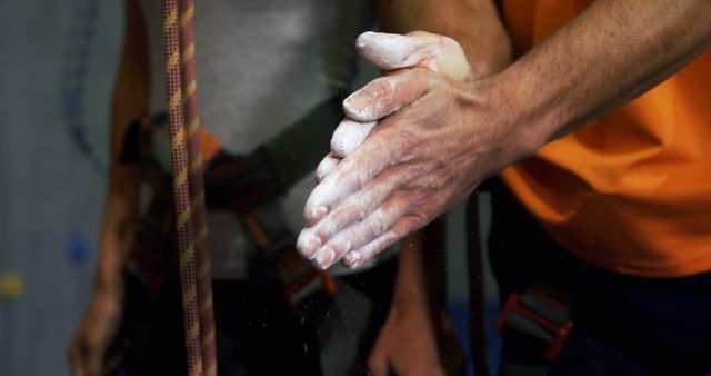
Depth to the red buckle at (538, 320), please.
144.1 cm
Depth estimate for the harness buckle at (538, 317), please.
144.0 cm
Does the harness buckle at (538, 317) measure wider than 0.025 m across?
yes
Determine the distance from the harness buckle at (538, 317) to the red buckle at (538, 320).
0.4 cm
